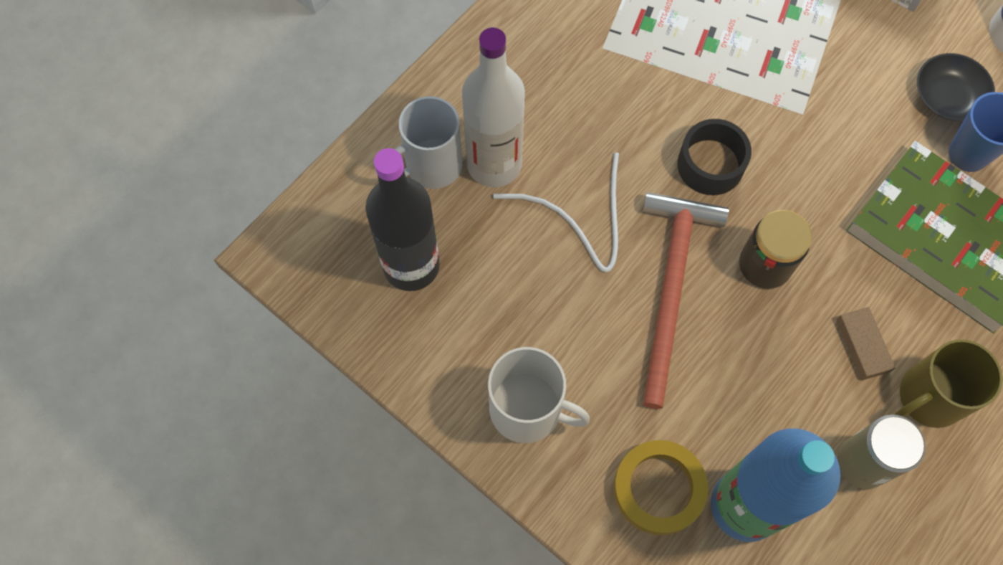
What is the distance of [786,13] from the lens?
1.533 meters

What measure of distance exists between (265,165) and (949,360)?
161.1cm

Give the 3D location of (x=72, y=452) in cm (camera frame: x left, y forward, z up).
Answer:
(89.5, 220.5, -35.5)

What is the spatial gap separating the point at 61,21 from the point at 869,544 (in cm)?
220.8

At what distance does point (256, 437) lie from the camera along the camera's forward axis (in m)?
2.217

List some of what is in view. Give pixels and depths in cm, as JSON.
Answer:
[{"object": "mug", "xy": [956, 380], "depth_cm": 134.0}]

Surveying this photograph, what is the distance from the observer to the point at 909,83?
149.4 cm

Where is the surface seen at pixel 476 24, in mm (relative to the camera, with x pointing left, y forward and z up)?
(37, 1528, 373)

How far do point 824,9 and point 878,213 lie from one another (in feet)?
1.113

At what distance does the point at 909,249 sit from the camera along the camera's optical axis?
4.505 ft

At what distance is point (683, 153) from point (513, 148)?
0.233m

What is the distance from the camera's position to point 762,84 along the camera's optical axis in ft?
4.897

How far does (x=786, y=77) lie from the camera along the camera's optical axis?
1.497 meters

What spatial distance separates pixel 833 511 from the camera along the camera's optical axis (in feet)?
4.223

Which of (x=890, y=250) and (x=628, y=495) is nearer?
(x=628, y=495)

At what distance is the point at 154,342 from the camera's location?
228.9 centimetres

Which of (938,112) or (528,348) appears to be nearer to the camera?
(528,348)

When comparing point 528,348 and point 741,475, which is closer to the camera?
point 741,475
